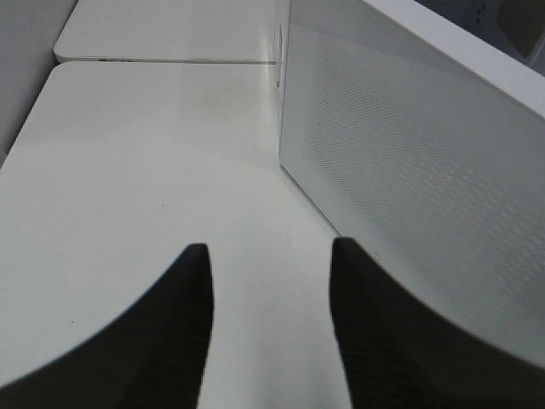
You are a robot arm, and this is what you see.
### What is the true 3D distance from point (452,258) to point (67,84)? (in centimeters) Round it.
57 cm.

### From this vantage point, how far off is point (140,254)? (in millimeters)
440 mm.

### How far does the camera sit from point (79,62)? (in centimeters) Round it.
66 cm.

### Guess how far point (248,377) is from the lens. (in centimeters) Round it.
36 cm.

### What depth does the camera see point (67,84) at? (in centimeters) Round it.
62 cm.

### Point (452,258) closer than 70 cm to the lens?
Yes.

